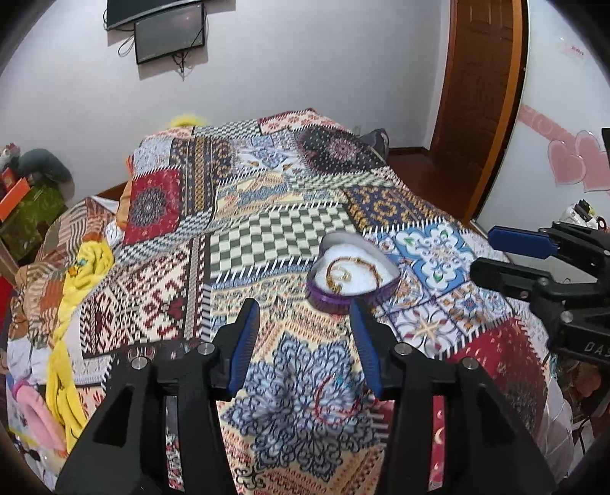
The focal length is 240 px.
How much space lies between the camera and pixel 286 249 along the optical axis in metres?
0.292

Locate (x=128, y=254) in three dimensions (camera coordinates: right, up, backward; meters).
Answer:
(-0.392, -0.020, -0.410)

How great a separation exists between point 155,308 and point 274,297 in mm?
141

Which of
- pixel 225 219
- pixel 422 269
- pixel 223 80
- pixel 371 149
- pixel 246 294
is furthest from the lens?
pixel 223 80

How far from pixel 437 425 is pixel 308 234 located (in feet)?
0.906

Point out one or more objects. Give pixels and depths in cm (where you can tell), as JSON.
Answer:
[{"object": "gold ring", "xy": [345, 274]}, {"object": "brown door", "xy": [480, 95], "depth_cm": 114.4}, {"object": "purple heart-shaped box", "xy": [342, 300], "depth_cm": 21.4}, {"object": "braided bracelet", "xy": [372, 267]}, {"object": "patchwork bedspread", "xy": [267, 235], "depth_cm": 30.6}]

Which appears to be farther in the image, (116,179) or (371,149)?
(116,179)

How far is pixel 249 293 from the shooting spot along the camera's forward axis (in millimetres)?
255

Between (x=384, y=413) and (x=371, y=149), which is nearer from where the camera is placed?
(x=384, y=413)

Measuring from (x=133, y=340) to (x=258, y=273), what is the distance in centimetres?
17.2

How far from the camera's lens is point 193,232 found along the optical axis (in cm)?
40.4

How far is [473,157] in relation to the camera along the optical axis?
1.440 metres

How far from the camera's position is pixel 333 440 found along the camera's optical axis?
13.9 cm

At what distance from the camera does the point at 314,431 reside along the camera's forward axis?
0.487 feet

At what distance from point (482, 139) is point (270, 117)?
1.634m

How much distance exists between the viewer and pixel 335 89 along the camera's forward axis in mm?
1338

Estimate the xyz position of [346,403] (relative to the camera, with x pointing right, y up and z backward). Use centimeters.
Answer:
(3.4, -13.2, -16.1)

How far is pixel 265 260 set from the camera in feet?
0.929
